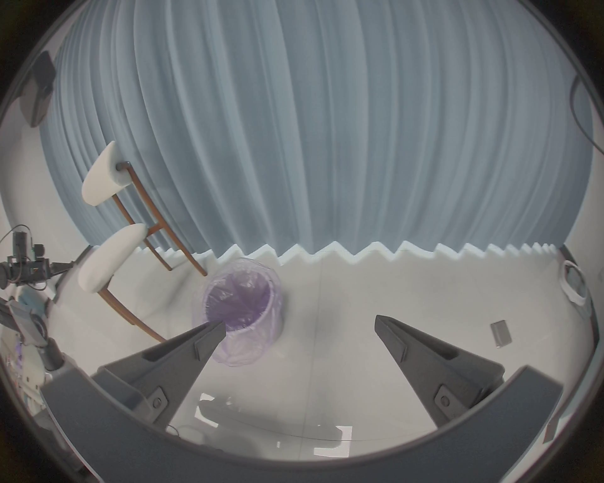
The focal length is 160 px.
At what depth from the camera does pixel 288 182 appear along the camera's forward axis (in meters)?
0.638

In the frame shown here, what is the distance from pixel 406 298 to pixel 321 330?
37.2 cm

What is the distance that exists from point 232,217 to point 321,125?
0.548 meters

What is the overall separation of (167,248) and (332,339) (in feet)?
4.130

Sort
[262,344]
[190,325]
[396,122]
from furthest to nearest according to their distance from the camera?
1. [190,325]
2. [396,122]
3. [262,344]

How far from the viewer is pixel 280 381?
0.434m

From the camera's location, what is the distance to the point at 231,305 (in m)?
0.480

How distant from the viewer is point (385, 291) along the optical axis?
62.9 cm

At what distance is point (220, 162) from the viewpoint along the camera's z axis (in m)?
0.586

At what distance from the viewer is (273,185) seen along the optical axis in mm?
628

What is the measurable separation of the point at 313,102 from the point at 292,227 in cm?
53.4

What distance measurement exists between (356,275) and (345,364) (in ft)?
1.247

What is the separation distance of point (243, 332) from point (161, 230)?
3.327 feet

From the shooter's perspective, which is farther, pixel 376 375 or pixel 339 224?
pixel 339 224

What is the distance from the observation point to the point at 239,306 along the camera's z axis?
1.622 ft

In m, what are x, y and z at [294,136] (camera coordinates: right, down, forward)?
(-0.023, -0.335, 0.462)

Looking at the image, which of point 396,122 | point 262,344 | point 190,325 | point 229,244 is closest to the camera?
point 262,344

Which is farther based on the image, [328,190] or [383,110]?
[328,190]

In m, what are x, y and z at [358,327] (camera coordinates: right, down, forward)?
(0.209, 0.316, 0.543)

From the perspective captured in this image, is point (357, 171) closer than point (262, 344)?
No

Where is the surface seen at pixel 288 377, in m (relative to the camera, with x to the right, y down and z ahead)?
(-0.044, 0.448, 0.442)

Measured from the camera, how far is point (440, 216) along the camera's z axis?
0.590 m

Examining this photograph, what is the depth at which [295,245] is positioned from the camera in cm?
91.6
